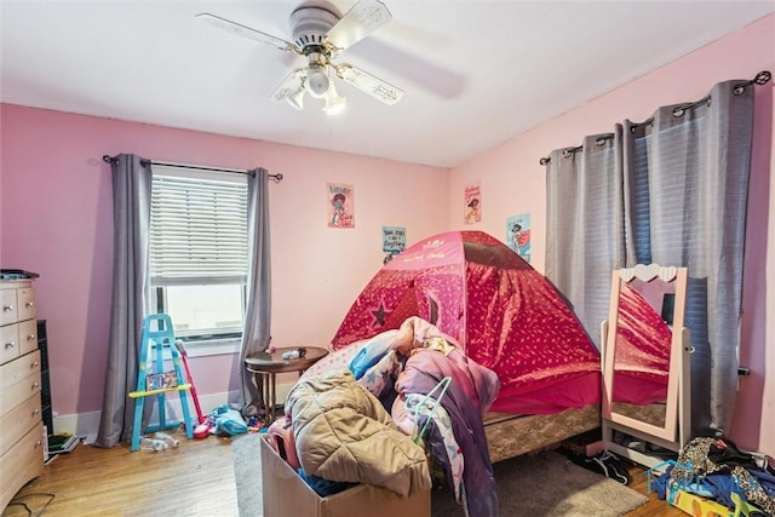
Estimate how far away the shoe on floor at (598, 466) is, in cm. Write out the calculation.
Endpoints: (571, 453), (631, 478)
Actual span ~ 35.3 cm
Apparent span = sqrt((631 - 571)**2 + (478 - 453)**2) = 65 px
Focal length ~ 380 px
Depth = focal length * actual span / apparent span = 380 * 35.3 / 65 = 206.4 cm
